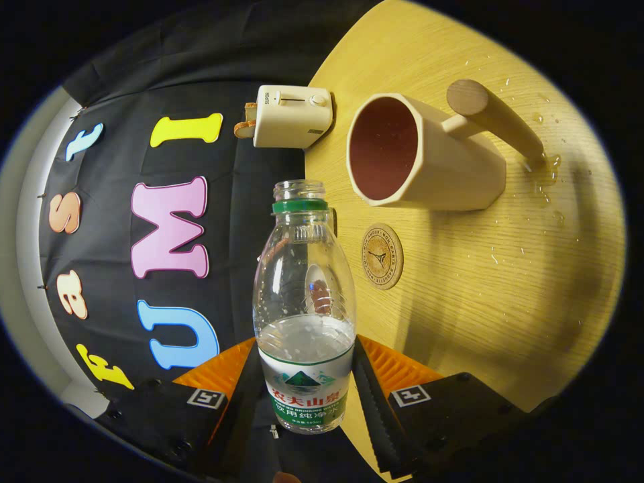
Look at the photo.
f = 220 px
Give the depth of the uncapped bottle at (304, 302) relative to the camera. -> 10.2 centimeters
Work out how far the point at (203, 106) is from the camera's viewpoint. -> 61.0 centimeters
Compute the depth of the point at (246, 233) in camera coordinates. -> 64.2 centimeters
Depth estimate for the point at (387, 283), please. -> 27.2 centimeters
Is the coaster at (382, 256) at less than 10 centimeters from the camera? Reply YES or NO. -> NO
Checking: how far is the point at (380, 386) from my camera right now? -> 7.6 centimeters
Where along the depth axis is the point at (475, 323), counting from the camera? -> 14.1 centimeters
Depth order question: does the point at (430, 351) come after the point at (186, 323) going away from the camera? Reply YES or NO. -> NO
